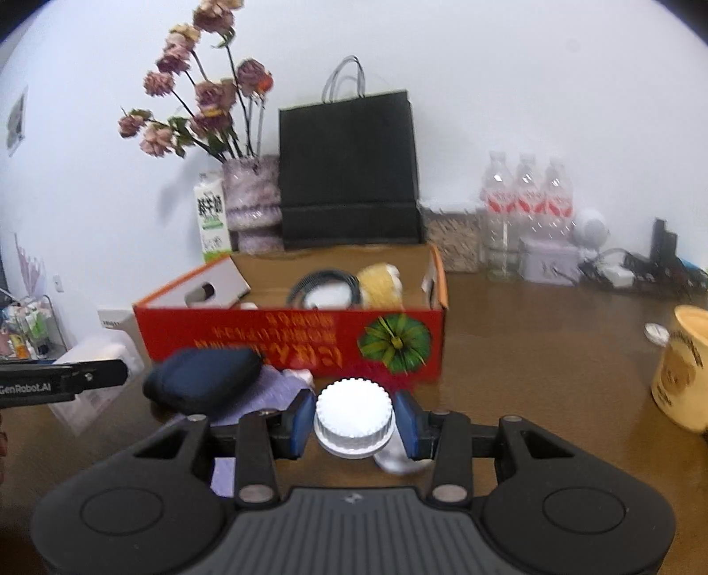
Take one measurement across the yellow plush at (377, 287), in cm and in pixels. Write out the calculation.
Real span ≈ 5.0 cm
Opposite edges: (360, 291), (402, 283)
Apparent span = √((402 - 360)² + (291 - 283)²) = 43 px
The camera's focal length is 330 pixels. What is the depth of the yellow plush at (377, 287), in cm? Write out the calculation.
Depth = focal length · real span / apparent span = 330 · 5.0 / 43 = 38.4 cm
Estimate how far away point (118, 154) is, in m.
0.759
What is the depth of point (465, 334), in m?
0.357
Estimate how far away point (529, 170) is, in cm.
52.9
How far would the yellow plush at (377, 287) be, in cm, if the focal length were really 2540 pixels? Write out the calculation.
Depth = focal length · real span / apparent span = 2540 · 5.0 / 43 = 295.3 cm
